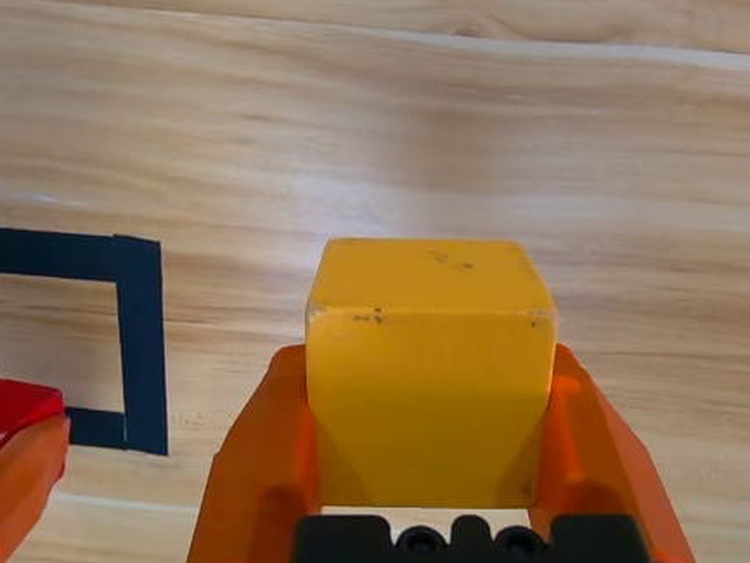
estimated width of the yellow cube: 0.041 m.
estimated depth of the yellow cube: 0.111 m.
